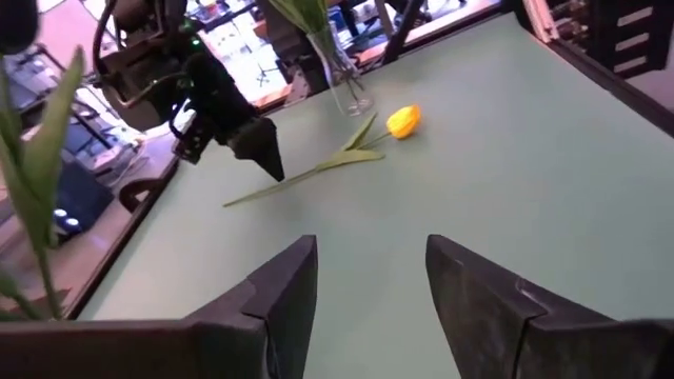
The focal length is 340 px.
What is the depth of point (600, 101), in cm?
35.2
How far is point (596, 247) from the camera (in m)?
0.25
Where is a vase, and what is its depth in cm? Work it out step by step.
Pixel: (354, 100)
Endpoints: (325, 78), (353, 64)
Size in pixels = √((353 - 325)² + (78 - 64)²) = 31 px
True size ≈ 5.1 cm
Distance from the camera = focal length × true size / size in pixels = 340 × 5.1 / 31 = 55.9 cm
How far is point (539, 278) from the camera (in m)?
0.25
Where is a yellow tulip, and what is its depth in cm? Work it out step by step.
Pixel: (403, 120)
Endpoints: (390, 132), (419, 112)
Size in pixels = √((419 - 390)² + (132 - 112)²) = 35 px
True size ≈ 4.4 cm
Distance from the camera = focal length × true size / size in pixels = 340 × 4.4 / 35 = 42.7 cm
